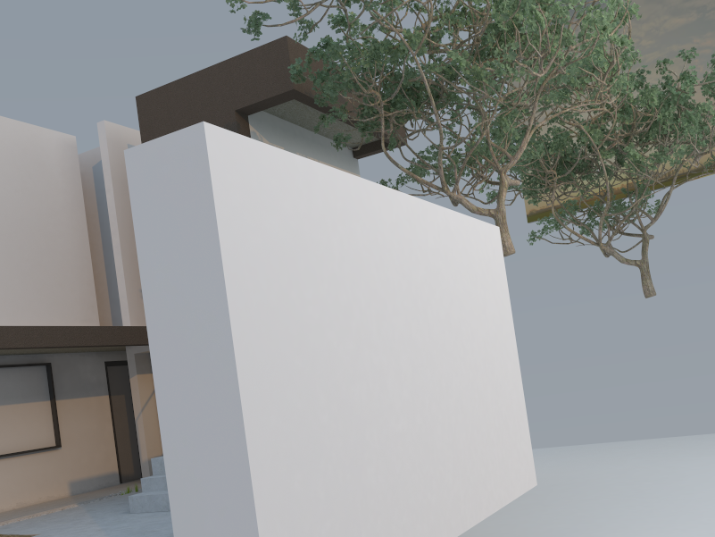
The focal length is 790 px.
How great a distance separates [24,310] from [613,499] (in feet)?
28.3

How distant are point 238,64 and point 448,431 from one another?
7.42 m

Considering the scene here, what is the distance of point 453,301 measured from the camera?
5.92m

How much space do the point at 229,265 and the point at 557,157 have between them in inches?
447

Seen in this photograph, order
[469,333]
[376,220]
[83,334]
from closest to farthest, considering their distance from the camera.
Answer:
[376,220] < [469,333] < [83,334]

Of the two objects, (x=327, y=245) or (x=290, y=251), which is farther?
(x=327, y=245)

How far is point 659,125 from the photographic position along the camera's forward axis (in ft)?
45.8

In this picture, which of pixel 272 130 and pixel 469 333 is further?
pixel 272 130

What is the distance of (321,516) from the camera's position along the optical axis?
3777 mm

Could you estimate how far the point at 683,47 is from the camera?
63.9 ft

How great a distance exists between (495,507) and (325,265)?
2.75 m

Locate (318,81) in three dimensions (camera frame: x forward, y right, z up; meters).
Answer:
(9.31, -0.45, 2.12)

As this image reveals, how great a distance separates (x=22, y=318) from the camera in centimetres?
1160

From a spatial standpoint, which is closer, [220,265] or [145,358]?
[220,265]

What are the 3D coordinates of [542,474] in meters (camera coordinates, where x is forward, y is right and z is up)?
(11.99, 2.87, -3.17)

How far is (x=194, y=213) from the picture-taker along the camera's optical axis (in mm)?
3581

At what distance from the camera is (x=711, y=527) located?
23.3 ft

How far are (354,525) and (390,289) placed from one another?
1.55m

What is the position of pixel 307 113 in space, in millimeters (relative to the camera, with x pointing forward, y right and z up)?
(12298, -761, 2325)

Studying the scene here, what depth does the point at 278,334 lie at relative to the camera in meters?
3.76

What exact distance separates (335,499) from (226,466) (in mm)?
747

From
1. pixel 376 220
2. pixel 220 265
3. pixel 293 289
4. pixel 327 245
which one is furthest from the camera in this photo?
pixel 376 220

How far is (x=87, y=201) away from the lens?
14.1 metres
